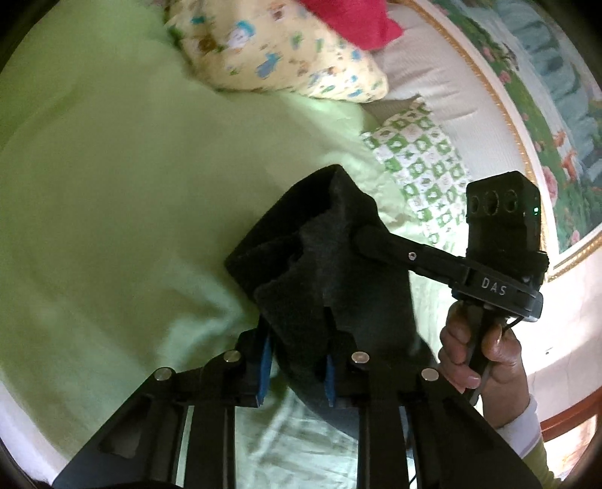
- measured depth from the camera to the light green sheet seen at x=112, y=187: 4 inches
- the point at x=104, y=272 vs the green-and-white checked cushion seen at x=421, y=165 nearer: the point at x=104, y=272
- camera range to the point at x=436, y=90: 15 inches
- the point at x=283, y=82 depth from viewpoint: 9 inches
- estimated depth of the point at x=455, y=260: 4 inches
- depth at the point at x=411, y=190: 19 inches
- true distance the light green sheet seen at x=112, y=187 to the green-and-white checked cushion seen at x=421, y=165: 22 inches
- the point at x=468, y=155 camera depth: 18 inches
